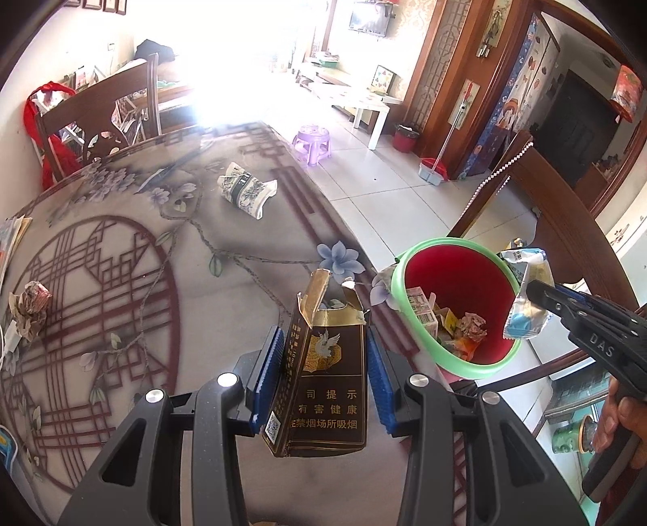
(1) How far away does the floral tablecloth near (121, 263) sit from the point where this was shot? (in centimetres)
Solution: 25cm
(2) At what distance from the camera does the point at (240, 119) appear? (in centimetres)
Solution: 50cm
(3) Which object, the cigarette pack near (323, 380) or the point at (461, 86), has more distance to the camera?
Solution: the point at (461, 86)
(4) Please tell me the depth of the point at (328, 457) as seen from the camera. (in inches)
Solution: 7in
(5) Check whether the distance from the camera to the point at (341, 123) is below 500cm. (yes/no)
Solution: yes
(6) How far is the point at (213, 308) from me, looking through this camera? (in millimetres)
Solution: 249mm
